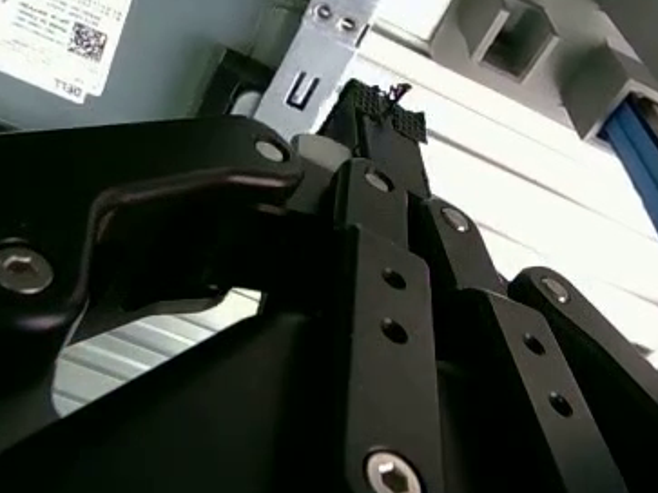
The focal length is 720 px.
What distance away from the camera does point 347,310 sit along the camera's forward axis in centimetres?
8.5

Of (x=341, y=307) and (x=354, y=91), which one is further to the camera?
(x=354, y=91)

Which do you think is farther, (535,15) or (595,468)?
(535,15)

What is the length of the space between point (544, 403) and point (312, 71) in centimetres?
12.7

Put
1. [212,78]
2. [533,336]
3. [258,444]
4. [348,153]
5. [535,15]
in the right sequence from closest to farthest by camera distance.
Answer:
[258,444], [533,336], [348,153], [212,78], [535,15]

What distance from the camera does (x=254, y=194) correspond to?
0.348 feet

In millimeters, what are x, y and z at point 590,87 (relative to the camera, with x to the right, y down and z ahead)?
(129, -78, 347)

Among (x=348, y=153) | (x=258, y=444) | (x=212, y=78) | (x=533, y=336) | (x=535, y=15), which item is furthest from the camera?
(x=535, y=15)

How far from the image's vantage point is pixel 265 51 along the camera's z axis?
0.201m

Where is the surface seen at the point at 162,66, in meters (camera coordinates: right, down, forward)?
(-0.049, -0.053, 0.206)

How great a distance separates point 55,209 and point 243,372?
2.8 centimetres

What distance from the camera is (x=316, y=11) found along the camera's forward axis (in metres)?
0.179

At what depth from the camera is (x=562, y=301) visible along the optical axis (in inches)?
4.65

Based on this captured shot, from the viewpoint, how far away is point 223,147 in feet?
0.351

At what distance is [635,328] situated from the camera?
47.2cm

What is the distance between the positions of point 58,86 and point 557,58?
24.8 cm

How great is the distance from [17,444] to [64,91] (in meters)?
0.172

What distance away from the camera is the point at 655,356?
1.592ft

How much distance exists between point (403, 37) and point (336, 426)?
31.7 centimetres

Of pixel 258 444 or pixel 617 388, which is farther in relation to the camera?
pixel 617 388

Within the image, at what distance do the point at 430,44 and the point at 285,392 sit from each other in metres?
0.309

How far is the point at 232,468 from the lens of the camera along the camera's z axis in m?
0.069

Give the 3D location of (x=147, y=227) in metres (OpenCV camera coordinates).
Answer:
(-0.024, -0.003, 0.096)
